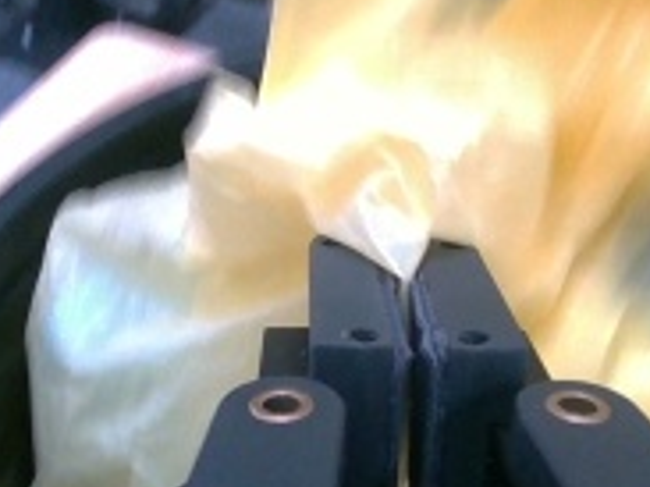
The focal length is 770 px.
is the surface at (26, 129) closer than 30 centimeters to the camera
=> no
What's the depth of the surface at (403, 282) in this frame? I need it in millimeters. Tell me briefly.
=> Relative to the camera, the surface at (403, 282) sits at a depth of 114 millimeters.
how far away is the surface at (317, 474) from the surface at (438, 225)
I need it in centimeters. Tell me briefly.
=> The 3D distance between the surface at (438, 225) and the surface at (317, 474) comes to 7.1 centimeters.
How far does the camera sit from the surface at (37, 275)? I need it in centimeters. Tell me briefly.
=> The distance from the camera to the surface at (37, 275) is 19.3 centimeters.
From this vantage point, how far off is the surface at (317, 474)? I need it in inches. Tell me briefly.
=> The distance from the camera to the surface at (317, 474) is 2.6 inches.
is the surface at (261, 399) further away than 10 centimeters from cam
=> no
